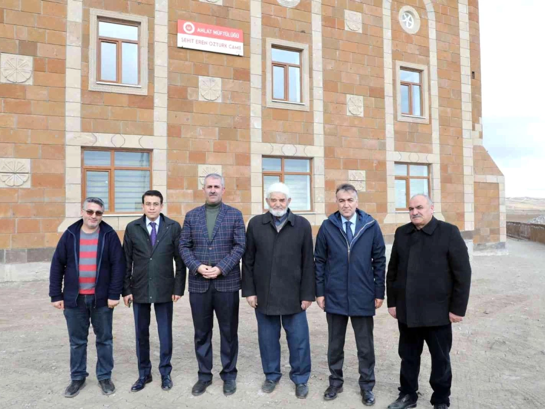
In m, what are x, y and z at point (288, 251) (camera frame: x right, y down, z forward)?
(0.14, 0.42, 3.93)

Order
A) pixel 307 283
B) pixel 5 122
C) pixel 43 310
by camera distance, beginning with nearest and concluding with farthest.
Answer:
pixel 307 283, pixel 43 310, pixel 5 122

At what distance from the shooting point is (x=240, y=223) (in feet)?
13.3

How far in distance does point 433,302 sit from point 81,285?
9.88ft

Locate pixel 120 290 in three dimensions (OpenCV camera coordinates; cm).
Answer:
(-140, 79, 400)

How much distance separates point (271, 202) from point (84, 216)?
66.6 inches

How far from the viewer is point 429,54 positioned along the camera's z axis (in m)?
14.0

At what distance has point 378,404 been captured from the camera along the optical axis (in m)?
3.68

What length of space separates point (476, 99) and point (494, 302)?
1015 cm

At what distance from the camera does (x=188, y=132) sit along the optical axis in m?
10.7

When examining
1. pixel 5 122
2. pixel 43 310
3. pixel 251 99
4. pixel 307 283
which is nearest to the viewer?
pixel 307 283

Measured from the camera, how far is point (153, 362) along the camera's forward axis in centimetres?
475

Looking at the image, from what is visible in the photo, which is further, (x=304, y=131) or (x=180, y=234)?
(x=304, y=131)

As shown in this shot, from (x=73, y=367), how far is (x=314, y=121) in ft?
30.8

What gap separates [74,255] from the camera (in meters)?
3.87

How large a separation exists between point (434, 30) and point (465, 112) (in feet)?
9.47

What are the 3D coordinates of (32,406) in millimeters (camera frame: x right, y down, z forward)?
(-2023, 1707, 3690)

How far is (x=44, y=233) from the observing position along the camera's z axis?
31.4 feet

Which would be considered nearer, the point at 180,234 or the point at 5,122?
the point at 180,234

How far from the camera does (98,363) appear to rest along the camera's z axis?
4.02m

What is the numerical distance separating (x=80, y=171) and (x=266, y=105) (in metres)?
4.87

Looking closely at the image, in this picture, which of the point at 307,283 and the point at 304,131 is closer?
the point at 307,283

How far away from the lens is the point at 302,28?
39.5ft
